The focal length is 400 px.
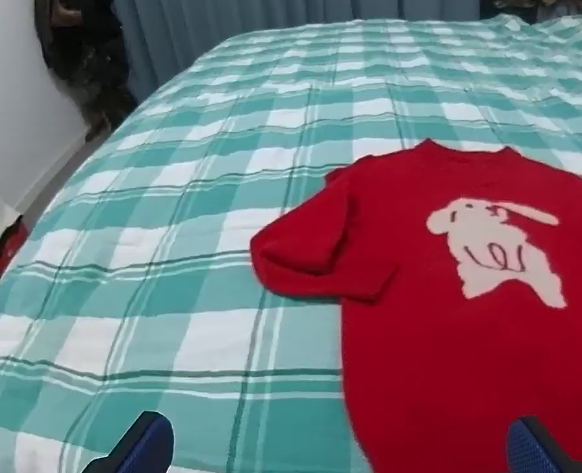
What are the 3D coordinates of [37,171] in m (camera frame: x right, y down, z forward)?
(-1.547, -0.457, 2.078)

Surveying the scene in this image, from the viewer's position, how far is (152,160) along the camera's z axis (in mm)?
731

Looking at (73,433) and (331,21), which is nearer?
(73,433)

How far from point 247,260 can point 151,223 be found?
200mm

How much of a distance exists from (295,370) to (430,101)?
641 mm

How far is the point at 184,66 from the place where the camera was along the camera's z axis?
248.4 cm

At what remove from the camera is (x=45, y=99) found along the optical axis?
6.653 ft

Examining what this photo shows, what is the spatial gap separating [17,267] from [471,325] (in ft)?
2.194

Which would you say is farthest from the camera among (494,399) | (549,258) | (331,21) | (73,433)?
(331,21)

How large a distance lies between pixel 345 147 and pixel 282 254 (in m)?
0.277

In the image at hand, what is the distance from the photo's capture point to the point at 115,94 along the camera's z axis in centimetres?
234.9

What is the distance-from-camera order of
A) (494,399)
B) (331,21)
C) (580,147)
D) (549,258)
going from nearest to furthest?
(494,399)
(549,258)
(580,147)
(331,21)

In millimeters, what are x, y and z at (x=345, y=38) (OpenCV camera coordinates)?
(168, -704, 1279)

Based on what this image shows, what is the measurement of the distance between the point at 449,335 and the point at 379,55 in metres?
0.960

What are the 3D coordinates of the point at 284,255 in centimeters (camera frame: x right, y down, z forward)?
(-0.6, 1.9, 42.1)

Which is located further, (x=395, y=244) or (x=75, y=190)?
(x=75, y=190)

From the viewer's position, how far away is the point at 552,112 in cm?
69.9

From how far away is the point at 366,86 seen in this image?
2.749 feet

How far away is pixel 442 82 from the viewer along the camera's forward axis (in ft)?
2.748

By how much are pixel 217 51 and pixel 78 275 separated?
1.184 meters

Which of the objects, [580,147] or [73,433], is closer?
[73,433]

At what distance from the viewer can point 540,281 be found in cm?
34.9

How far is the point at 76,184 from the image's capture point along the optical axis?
734 mm
